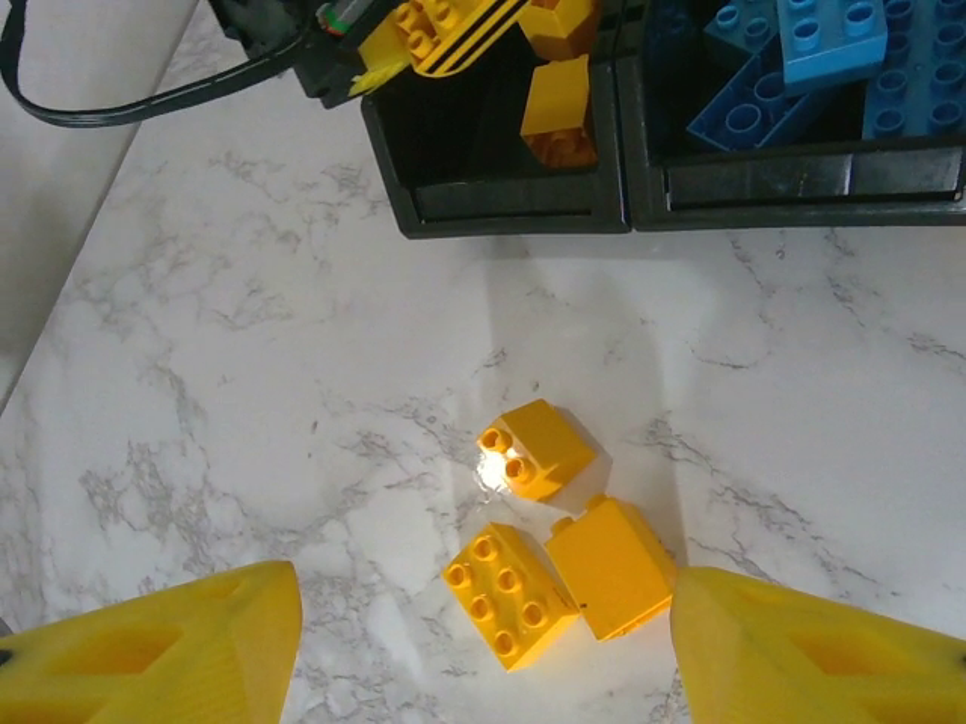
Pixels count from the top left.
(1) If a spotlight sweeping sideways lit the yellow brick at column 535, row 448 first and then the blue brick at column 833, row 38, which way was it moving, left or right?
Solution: right
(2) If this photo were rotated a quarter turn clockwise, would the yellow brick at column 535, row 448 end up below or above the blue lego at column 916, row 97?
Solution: above
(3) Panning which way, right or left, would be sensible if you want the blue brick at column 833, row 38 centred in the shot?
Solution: right
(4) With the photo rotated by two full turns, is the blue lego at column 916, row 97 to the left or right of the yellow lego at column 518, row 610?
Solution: right
